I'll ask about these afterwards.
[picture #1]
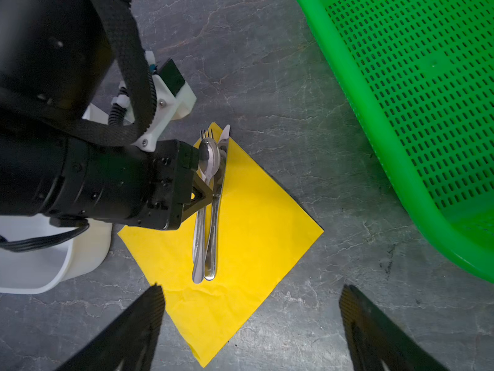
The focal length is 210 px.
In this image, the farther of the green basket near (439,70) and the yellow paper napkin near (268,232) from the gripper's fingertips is the green basket.
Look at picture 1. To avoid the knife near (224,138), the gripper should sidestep right.
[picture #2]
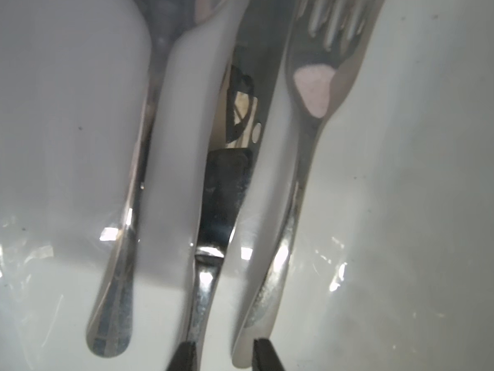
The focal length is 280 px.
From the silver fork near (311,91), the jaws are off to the left as seen in the photo.
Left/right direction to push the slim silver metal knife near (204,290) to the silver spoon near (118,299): left.
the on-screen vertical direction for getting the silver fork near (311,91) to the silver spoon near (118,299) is down
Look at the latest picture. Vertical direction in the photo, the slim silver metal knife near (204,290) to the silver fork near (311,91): up.
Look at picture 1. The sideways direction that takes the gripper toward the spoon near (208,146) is left.
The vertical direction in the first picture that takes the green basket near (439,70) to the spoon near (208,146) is down.
